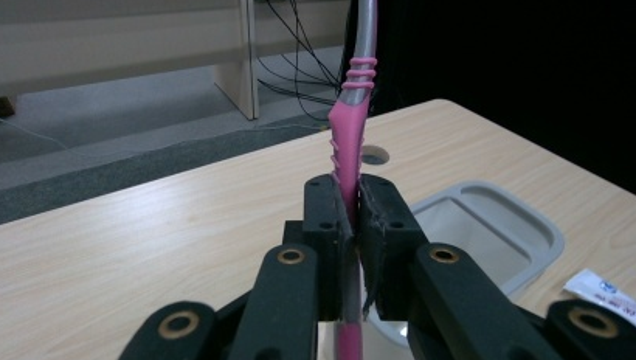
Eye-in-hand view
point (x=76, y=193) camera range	129.3 cm
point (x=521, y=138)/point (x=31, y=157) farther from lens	point (x=31, y=157)
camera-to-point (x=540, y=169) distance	47.9 cm
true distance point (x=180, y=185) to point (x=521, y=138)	52.2 cm
